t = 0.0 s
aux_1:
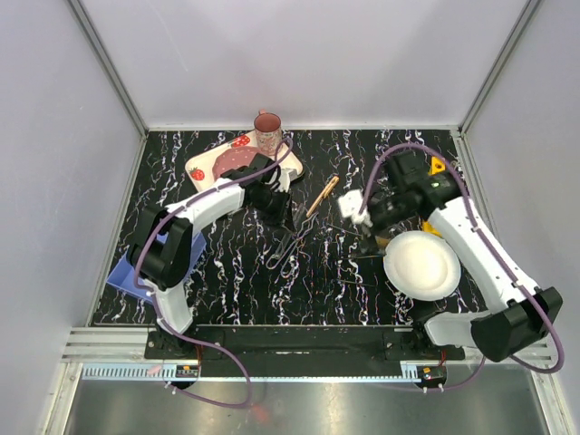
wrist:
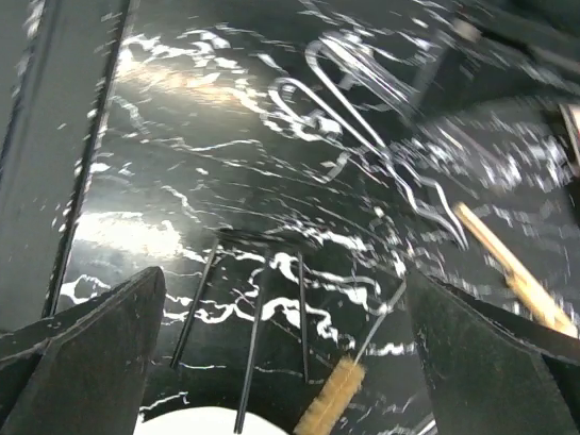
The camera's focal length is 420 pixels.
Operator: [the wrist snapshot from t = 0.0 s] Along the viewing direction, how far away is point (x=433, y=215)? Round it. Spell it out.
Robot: forty centimetres
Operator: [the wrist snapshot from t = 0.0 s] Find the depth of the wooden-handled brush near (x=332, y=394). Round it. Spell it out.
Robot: thirty-six centimetres
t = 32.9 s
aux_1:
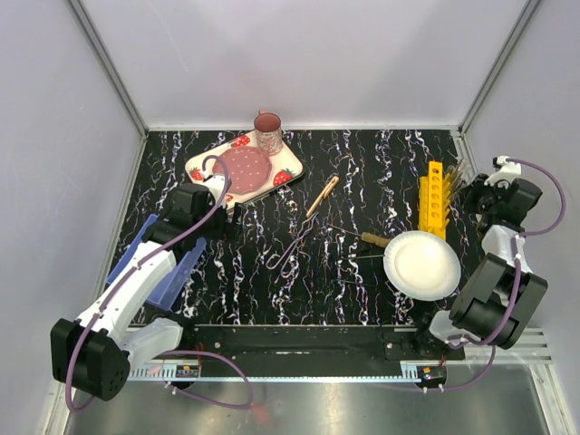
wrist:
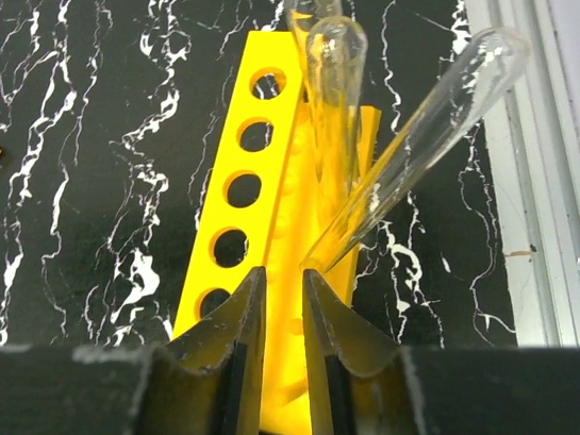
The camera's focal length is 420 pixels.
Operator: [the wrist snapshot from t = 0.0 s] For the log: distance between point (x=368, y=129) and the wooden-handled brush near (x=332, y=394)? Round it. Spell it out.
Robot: twenty-four centimetres
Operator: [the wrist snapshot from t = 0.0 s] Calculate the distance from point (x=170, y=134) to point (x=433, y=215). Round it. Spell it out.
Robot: twenty-five centimetres
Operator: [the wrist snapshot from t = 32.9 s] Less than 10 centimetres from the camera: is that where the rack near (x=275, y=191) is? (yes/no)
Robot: no
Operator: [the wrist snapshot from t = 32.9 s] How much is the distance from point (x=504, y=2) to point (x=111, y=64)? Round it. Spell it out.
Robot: thirty-five centimetres
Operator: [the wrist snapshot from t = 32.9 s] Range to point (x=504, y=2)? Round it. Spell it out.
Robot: thirty-four centimetres
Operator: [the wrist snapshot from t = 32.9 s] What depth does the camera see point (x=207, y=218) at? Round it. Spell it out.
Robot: twenty-two centimetres
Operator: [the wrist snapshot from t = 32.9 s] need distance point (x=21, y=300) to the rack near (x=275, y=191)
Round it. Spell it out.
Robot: twenty-six centimetres
